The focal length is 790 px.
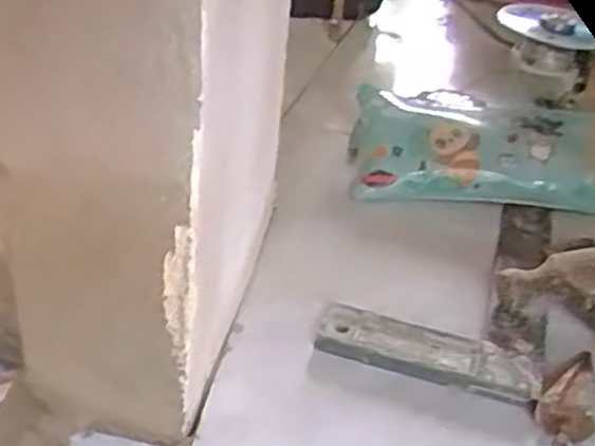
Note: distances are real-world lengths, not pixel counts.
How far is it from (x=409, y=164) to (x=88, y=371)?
308 mm

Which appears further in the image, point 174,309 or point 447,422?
point 447,422

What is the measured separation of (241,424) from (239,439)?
0.033 ft

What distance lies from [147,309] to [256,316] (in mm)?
140

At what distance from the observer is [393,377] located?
0.455 meters

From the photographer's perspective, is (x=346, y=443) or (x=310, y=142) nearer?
(x=346, y=443)

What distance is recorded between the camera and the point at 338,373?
457 millimetres

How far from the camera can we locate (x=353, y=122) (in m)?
0.691

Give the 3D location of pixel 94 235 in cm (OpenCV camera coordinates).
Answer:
(-8.8, 0.5, 33.7)

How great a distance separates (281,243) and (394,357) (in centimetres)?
12.5

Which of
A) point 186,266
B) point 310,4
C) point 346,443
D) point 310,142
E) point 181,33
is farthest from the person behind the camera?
point 310,4

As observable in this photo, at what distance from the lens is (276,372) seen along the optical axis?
1.489 feet

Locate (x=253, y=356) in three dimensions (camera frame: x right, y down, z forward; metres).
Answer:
(-0.026, 0.078, 0.461)

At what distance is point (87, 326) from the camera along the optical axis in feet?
1.210

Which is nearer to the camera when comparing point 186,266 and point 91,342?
point 186,266

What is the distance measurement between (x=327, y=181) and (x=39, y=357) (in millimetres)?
310

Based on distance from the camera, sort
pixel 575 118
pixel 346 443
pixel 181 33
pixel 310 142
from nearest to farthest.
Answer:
pixel 181 33 → pixel 346 443 → pixel 575 118 → pixel 310 142

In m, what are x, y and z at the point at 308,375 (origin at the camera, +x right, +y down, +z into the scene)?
(0.006, 0.088, 0.457)

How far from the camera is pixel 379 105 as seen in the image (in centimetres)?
63.8

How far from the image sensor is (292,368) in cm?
45.8

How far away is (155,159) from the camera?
0.302 meters

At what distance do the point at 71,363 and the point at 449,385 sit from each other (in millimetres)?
209

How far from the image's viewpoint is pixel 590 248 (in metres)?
0.510
